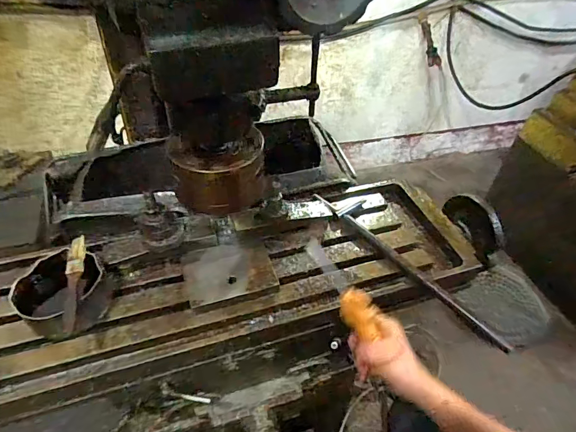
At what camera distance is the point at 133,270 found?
61.5 cm

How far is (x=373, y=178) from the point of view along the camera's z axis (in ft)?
8.09

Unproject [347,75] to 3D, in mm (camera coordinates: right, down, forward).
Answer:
(276, -652, 1867)

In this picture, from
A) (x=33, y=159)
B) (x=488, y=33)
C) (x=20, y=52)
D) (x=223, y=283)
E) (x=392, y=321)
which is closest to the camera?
(x=392, y=321)

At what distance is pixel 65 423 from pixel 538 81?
274.1cm

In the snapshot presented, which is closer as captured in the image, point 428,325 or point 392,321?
point 392,321

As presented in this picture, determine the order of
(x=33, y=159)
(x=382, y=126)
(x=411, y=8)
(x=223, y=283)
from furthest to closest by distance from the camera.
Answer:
(x=382, y=126), (x=411, y=8), (x=33, y=159), (x=223, y=283)

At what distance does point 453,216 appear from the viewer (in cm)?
80.8

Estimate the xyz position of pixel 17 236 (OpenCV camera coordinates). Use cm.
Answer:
(-100.8, 7.8, 150.1)

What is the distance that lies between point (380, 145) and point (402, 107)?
25.7 centimetres

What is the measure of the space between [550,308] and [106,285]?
1676 mm

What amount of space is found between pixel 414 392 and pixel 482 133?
88.39 inches

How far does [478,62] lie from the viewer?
204.9 cm

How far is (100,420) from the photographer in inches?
49.49

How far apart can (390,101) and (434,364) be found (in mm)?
1267

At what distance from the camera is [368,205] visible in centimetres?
74.8

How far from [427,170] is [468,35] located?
0.71m

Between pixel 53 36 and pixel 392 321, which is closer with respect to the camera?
pixel 392 321

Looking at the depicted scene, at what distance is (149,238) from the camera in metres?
0.58

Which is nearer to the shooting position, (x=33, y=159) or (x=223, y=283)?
(x=223, y=283)

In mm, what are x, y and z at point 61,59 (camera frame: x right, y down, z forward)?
(-793, -550, 1410)

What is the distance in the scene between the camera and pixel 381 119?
2.15m

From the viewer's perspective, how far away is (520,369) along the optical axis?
1.60 metres
